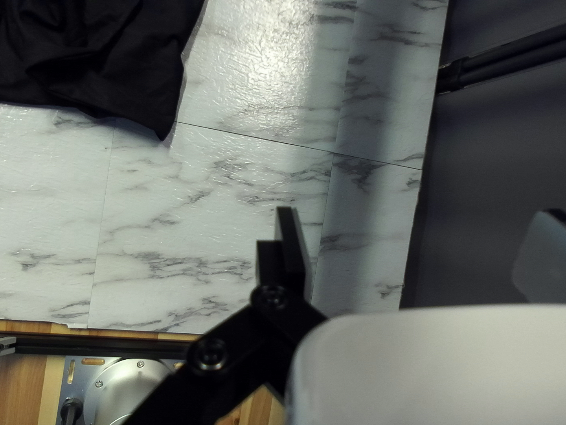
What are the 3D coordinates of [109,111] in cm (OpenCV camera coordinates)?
(-20.2, -11.8, 46.3)

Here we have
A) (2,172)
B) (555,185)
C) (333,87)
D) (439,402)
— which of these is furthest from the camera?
(333,87)

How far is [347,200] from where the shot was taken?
628 millimetres

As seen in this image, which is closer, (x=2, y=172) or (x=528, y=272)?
(x=528, y=272)

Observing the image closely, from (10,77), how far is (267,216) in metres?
0.357

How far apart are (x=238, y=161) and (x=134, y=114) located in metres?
0.149

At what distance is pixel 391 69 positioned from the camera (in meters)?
0.641

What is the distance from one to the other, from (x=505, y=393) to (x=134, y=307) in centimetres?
51.4

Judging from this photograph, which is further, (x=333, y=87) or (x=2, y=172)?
(x=333, y=87)

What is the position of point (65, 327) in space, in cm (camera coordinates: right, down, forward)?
(-27.2, 14.5, 49.1)

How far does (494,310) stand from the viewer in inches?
3.33

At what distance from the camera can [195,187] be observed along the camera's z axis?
54.0 centimetres

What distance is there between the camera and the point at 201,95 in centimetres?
53.4

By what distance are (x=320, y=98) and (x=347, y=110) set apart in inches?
1.76

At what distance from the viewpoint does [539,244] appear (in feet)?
0.491

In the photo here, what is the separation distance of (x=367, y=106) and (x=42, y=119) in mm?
442

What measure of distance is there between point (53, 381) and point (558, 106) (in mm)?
698

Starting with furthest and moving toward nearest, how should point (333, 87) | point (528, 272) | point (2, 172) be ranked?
point (333, 87) > point (2, 172) > point (528, 272)

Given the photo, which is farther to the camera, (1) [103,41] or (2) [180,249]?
(2) [180,249]

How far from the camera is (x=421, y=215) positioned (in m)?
0.691

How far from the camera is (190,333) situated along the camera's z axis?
0.551m

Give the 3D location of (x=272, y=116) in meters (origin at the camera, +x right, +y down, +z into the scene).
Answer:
(-0.015, -0.132, 0.574)

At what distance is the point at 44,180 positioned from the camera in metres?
0.468
